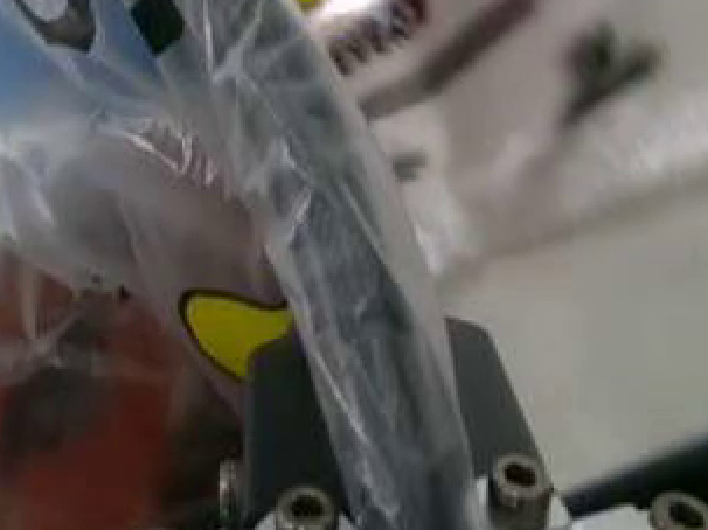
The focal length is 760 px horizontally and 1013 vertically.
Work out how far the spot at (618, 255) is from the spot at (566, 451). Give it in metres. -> about 0.105 m
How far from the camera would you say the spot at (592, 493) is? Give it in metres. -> about 0.487 m
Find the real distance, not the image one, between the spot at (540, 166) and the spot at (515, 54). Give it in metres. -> about 0.047 m
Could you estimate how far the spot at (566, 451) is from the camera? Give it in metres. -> about 0.480 m
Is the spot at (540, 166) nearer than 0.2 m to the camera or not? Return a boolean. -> false
